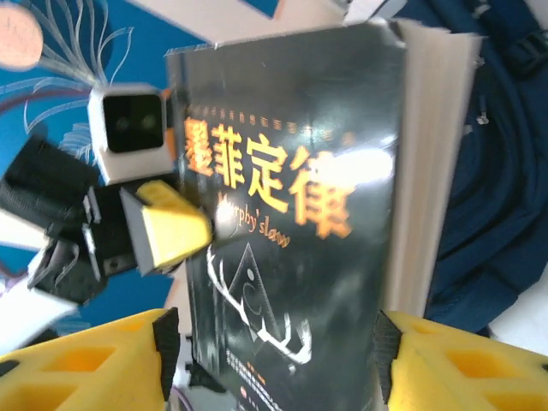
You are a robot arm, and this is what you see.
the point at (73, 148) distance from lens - 0.66 metres
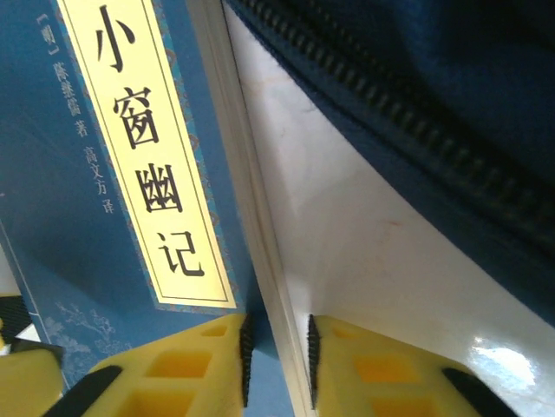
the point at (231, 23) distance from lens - 0.08 metres
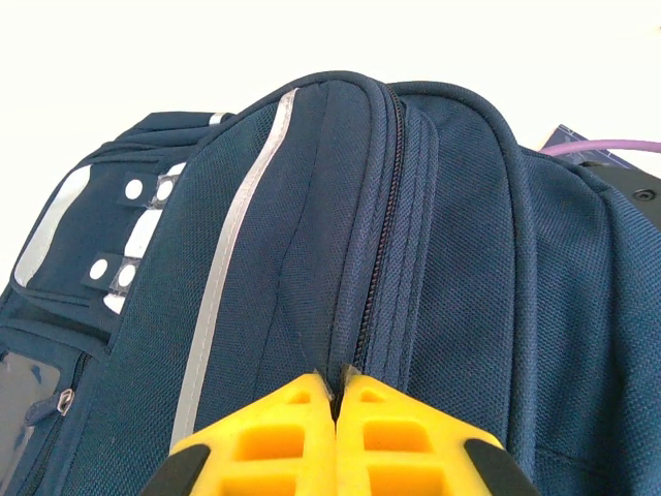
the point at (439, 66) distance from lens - 0.54 metres
